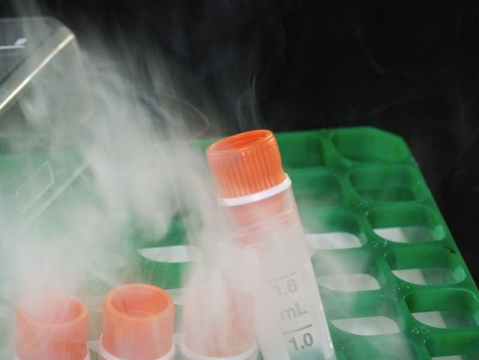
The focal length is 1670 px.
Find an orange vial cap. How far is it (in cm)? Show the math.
Pixel: (246, 164)
Edges: (211, 171), (279, 156)
Apparent span = sqrt((279 - 211)^2 + (171 - 156)^2) = 70 px
Physical span ≈ 1.2 cm
Distance from the camera = focal length * physical span / apparent span = 1670 * 1.2 / 70 = 28.6 cm
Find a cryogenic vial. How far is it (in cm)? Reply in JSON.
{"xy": [275, 256], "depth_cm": 28.9}
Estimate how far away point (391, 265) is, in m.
0.327
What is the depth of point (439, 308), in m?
0.316
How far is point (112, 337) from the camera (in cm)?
28.8
